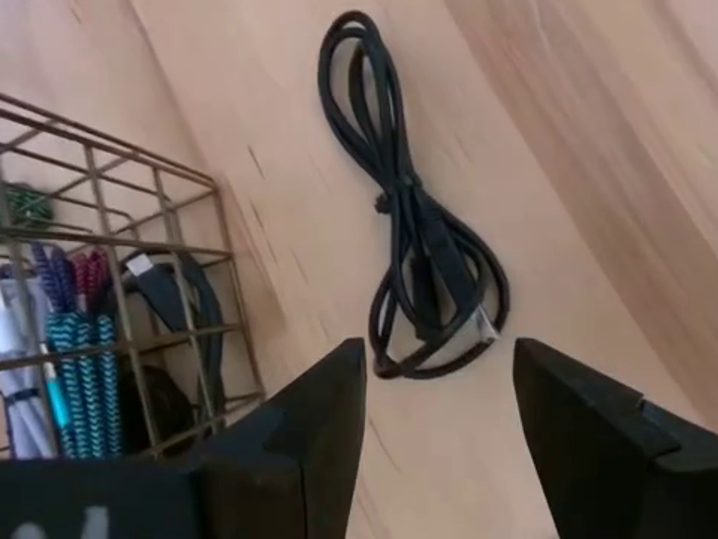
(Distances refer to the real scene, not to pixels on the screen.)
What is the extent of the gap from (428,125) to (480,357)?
0.271ft

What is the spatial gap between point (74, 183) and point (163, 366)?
0.100m

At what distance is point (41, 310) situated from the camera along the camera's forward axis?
196 mm

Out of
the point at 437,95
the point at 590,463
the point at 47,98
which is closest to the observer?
the point at 590,463

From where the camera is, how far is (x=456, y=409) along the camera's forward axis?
0.551 ft

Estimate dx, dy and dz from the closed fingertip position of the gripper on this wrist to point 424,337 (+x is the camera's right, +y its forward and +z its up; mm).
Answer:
(2, 55, -4)

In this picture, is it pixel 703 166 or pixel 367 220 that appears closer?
pixel 703 166

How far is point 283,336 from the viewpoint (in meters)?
0.200

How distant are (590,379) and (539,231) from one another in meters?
0.081

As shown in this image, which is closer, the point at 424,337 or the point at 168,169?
the point at 424,337

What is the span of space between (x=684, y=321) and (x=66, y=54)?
296 mm

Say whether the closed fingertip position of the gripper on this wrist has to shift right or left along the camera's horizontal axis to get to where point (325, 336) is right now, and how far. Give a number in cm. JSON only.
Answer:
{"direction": "left", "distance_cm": 3.2}

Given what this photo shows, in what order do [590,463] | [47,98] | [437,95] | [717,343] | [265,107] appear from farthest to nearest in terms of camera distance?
1. [47,98]
2. [265,107]
3. [437,95]
4. [717,343]
5. [590,463]

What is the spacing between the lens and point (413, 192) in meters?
0.162

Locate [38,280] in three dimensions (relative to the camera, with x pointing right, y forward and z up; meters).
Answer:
(-0.125, 0.200, -0.004)

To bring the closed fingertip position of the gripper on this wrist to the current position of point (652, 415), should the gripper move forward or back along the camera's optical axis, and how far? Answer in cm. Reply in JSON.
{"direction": "back", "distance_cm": 4.0}

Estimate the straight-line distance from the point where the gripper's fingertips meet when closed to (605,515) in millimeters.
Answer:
46

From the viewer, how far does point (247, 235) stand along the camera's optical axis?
0.206 metres

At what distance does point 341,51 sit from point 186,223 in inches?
3.94

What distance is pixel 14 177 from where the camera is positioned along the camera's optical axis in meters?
0.276

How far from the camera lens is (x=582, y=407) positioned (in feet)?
0.243

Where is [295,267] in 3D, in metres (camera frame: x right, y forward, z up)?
(-0.025, 0.196, 0.001)

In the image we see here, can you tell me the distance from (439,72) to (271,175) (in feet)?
0.253

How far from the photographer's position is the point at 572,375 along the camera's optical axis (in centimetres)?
8.2

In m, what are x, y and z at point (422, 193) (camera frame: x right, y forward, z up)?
(0.022, 0.161, 0.025)

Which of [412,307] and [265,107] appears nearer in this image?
[412,307]

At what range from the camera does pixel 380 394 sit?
0.181 meters
